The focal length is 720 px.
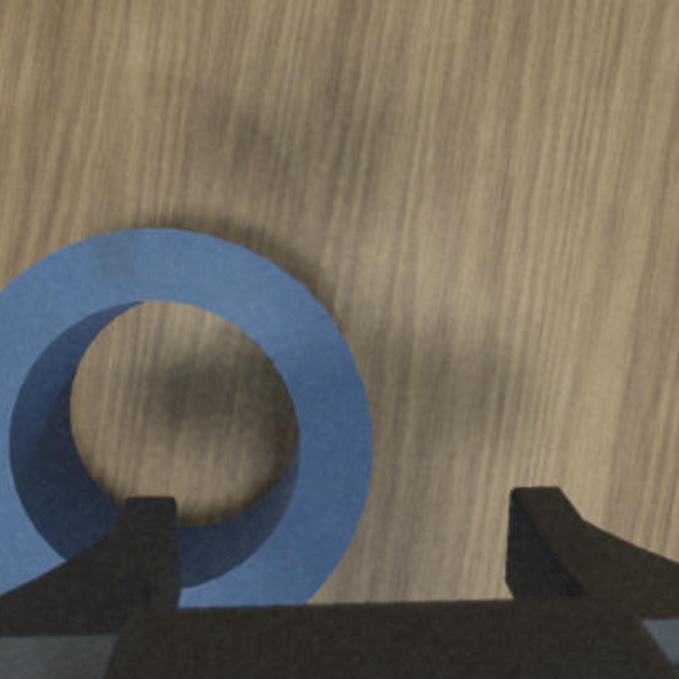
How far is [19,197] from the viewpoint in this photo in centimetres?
22.4

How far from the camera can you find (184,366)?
231mm

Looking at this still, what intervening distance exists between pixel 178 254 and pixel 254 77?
77 millimetres

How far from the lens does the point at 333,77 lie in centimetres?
22.5

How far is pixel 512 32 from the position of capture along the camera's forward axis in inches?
8.90

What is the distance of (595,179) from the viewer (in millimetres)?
232

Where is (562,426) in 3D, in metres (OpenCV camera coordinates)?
(0.072, 0.028, 0.238)

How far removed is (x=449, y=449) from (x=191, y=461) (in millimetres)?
84

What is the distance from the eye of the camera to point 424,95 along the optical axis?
227 mm

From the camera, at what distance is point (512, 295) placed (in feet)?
0.77

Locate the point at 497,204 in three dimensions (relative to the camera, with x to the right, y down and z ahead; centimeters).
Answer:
(5.1, -4.3, 23.1)

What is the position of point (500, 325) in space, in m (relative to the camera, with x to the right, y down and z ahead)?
(0.052, -0.005, 0.235)

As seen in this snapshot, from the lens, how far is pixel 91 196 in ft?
0.74

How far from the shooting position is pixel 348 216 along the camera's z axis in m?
0.23
